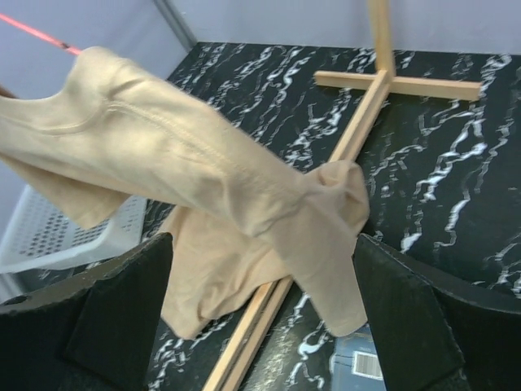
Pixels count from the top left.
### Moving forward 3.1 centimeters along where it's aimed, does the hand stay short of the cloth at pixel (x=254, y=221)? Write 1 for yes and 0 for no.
1

